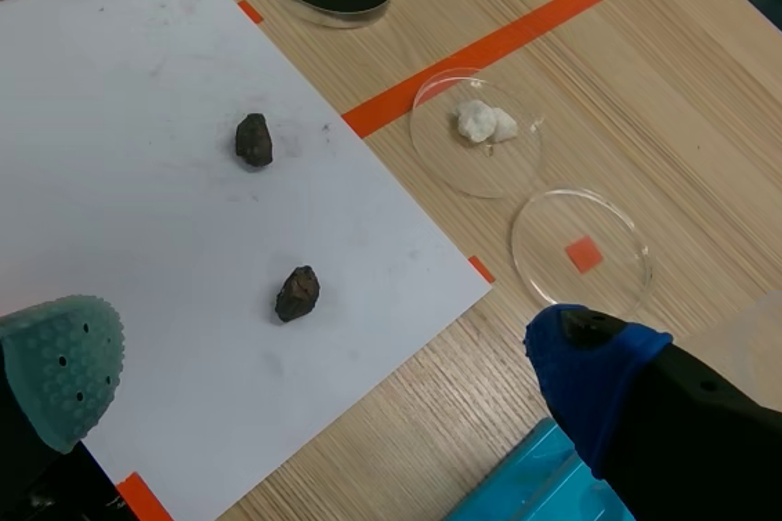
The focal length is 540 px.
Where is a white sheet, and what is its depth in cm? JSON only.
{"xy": [105, 159], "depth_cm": 28.9}
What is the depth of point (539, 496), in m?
0.261
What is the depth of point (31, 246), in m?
0.265
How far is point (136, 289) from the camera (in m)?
0.270
